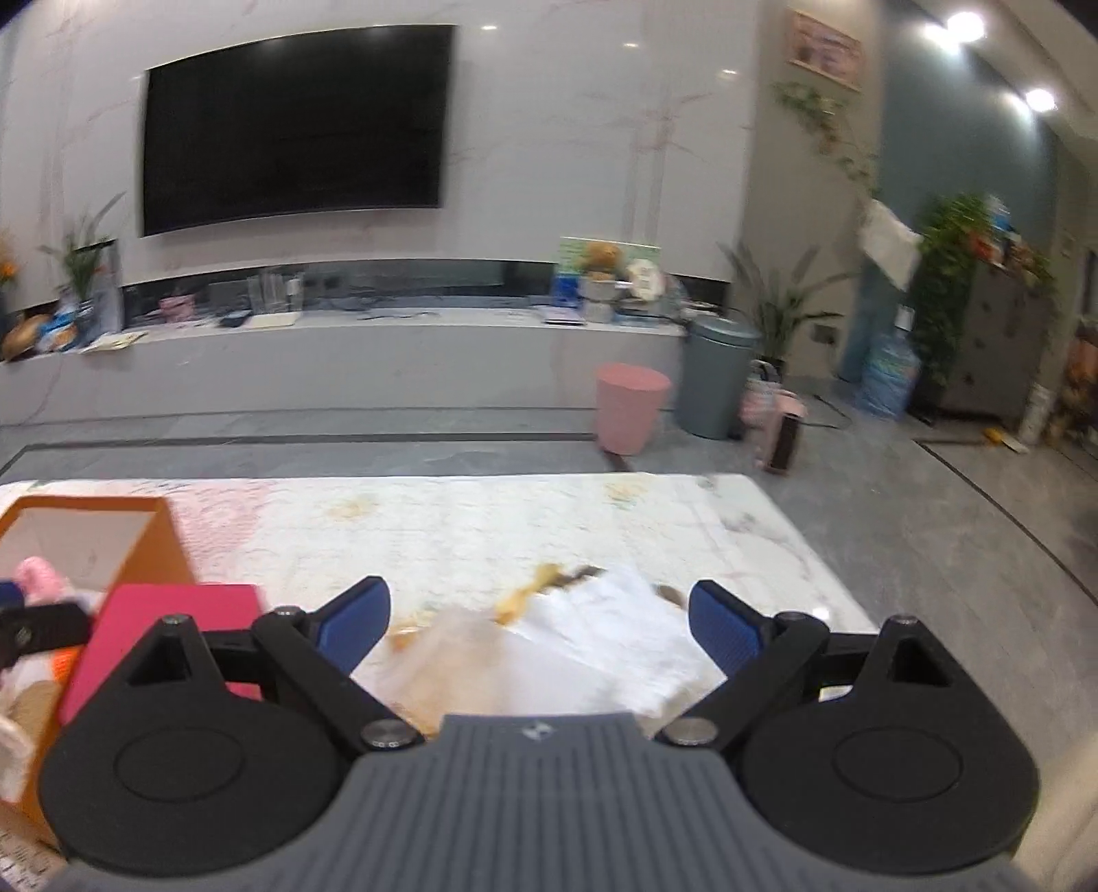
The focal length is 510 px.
Locate a grey bin with one point. [718, 381]
Locate any box with one point. [148, 543]
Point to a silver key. No silver key in this image
Planning a pinch grasp on the pink bin: how wide is it? 19 cm
